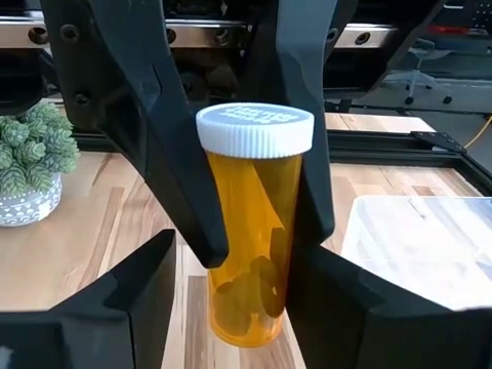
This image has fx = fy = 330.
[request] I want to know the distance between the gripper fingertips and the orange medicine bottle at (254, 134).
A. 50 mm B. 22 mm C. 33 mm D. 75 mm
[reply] A.
